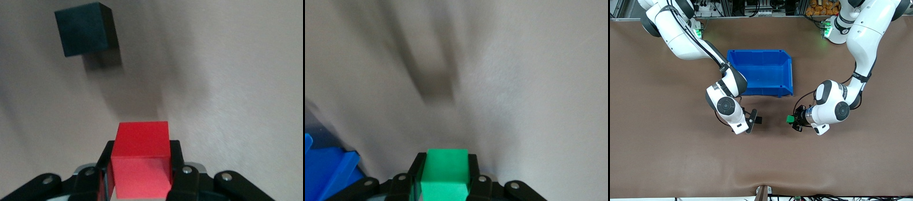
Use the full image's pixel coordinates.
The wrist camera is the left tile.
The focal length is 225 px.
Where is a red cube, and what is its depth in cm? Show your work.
Pixel: (143, 160)
Edge pixels: (111, 162), (170, 159)
Size in the image = sqrt((170 - 111)^2 + (162 - 159)^2) = 59 px
Physical size: about 3.3 cm
Depth = focal length * physical size / size in the image = 225 * 3.3 / 59 = 12.6 cm
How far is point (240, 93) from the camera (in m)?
0.19
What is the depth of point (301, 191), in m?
0.20
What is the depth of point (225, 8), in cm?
18.5
